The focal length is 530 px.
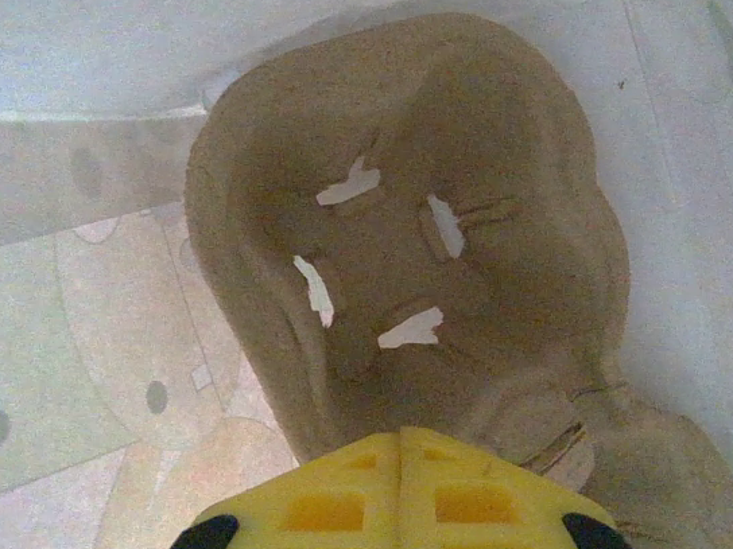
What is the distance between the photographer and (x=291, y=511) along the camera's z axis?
0.231 feet

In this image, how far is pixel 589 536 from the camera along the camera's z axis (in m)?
0.058

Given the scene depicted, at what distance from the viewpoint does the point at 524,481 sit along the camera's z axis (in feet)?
0.232

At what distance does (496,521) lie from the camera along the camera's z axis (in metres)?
0.073

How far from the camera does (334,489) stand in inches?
2.86

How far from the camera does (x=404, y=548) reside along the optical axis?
2.27 inches

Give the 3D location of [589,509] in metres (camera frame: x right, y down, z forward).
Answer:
(0.028, 0.029, 0.064)

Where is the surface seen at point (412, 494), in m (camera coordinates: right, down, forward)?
(0.006, 0.029, 0.069)

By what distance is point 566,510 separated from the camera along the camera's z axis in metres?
0.063

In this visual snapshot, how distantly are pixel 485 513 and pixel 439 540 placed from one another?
0.055ft

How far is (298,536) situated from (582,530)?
0.032 m

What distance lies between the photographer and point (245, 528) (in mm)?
63

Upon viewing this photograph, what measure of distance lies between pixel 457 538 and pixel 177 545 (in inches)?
1.22

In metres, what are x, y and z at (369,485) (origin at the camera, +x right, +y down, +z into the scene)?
(0.001, 0.029, 0.072)

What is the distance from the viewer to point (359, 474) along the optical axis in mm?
75
